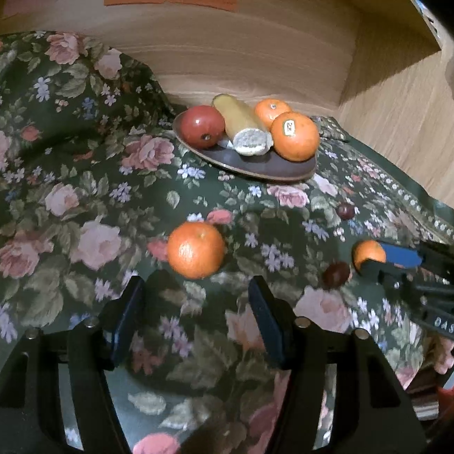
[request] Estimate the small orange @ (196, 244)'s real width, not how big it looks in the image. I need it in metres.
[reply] 0.034m.
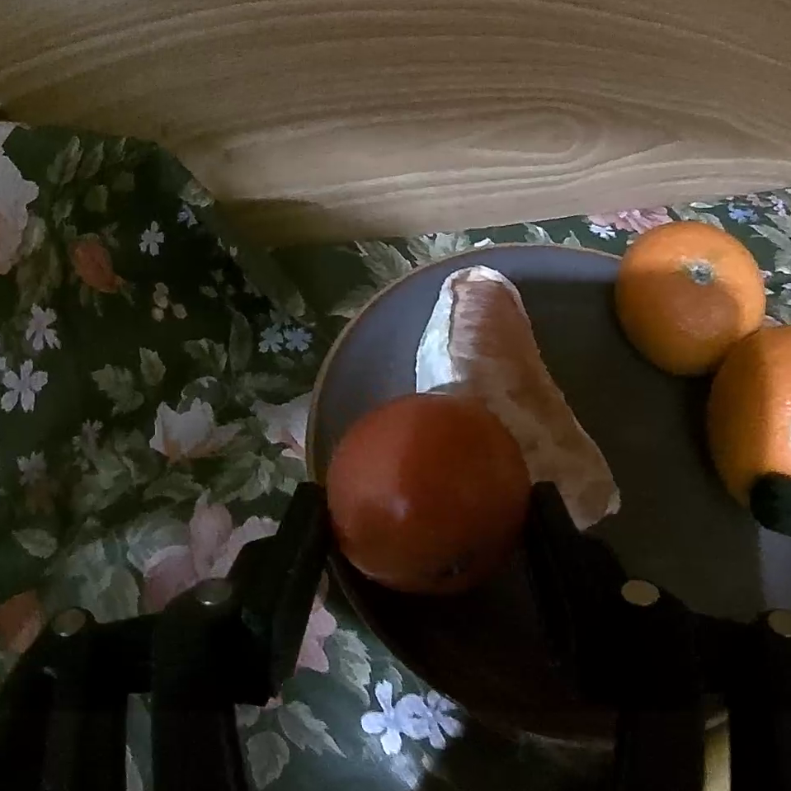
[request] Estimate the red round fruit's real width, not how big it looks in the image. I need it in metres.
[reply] 0.043m.
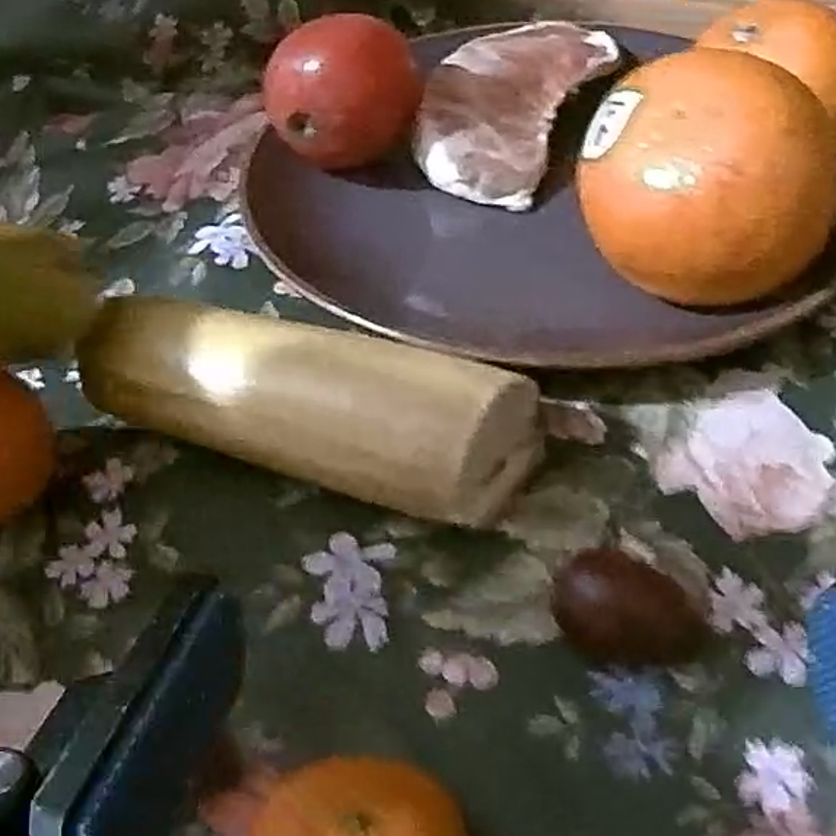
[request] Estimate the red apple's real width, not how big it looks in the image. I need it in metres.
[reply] 0.047m.
